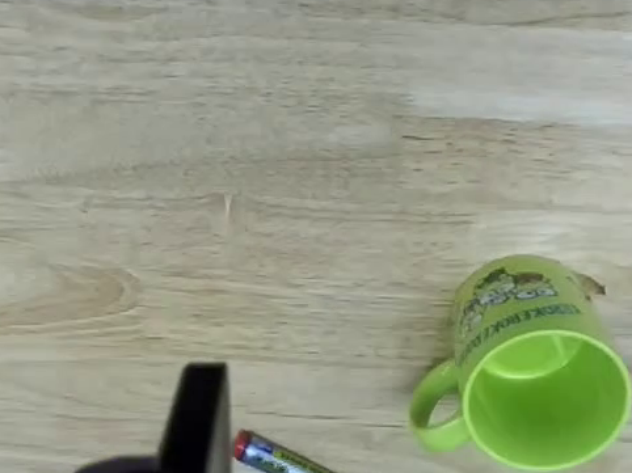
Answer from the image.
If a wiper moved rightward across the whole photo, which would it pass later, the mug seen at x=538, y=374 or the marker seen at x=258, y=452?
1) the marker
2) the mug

2

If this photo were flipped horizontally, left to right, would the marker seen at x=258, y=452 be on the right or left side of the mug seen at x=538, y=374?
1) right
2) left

1

